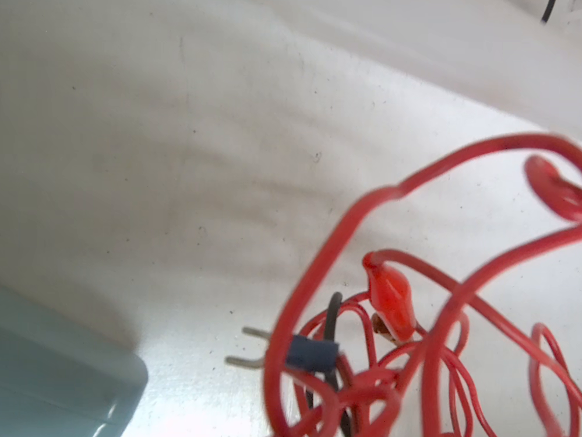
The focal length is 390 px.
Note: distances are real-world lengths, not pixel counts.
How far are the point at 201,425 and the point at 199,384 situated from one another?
16mm

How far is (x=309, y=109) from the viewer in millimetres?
165

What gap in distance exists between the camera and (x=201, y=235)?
0.509 ft

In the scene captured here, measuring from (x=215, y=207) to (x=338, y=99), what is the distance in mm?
66

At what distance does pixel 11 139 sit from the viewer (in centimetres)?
13.8

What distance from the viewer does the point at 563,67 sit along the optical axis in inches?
2.80

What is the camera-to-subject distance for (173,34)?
0.489 feet

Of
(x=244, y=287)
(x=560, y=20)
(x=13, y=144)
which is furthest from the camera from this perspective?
(x=560, y=20)

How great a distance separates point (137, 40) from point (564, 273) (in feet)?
0.845

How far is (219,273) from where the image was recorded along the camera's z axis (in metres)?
0.158

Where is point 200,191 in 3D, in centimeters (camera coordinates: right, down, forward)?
(-3.1, -0.8, 15.4)

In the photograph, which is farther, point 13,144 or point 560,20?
point 560,20

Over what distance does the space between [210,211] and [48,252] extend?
0.050 meters

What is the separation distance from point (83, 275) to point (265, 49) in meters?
0.098

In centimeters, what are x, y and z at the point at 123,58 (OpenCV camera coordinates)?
(-5.1, -4.7, 14.5)

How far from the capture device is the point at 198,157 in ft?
0.503

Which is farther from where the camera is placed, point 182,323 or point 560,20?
point 560,20

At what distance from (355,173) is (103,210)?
9.5 cm

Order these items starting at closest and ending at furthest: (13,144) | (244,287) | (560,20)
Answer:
1. (13,144)
2. (244,287)
3. (560,20)

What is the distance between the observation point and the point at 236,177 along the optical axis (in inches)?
6.22

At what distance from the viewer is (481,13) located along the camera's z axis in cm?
6.4

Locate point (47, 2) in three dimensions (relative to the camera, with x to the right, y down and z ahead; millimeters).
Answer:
(-68, -58, 139)

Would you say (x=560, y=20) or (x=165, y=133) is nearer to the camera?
(x=165, y=133)
